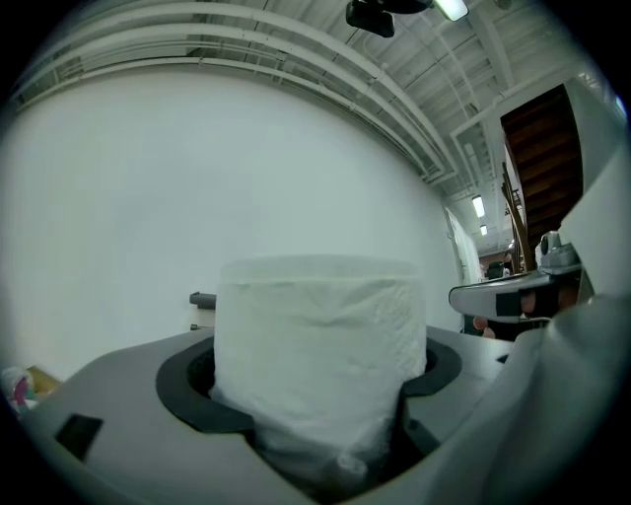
Prompt: Distance from camera: which is greater, pixel (320,123) or pixel (260,161)?
A. pixel (320,123) B. pixel (260,161)
Response: A. pixel (320,123)

Prompt: Please tell me whether pixel (316,238) or pixel (434,272) is farther from the camera.
A. pixel (434,272) B. pixel (316,238)
Response: A. pixel (434,272)

Prompt: Answer this for the image: pixel (233,194) closer to the camera than pixel (382,162)?
A. No B. Yes
Response: B. Yes

Prompt: Work out how far pixel (340,115) is from the camera's viewpoint.
A. 1106 mm B. 3233 mm C. 5527 mm D. 1891 mm
Response: A. 1106 mm

Prompt: Between pixel (382,162) and pixel (316,238), how far is it?
A. 610 mm B. 3901 mm C. 2102 mm D. 1133 mm
Response: D. 1133 mm

